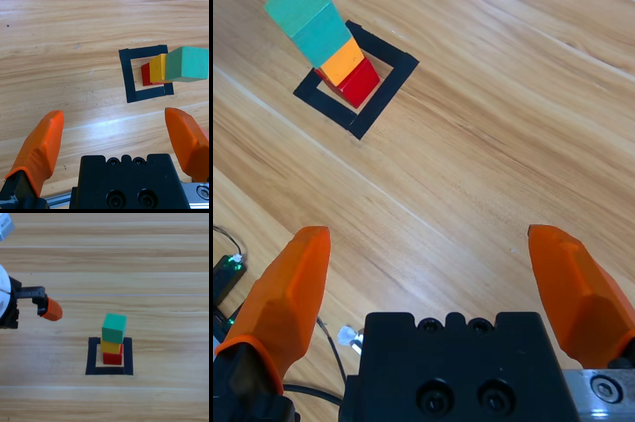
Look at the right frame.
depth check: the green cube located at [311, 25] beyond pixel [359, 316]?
Nope.
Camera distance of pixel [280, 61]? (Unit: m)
About 0.391 m.
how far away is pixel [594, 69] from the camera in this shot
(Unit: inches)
It's roughly 12.8 in from the lens.
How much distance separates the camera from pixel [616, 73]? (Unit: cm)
About 32.0 cm from the camera.
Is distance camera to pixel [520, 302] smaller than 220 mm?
Nope.
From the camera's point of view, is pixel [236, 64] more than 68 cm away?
Nope.
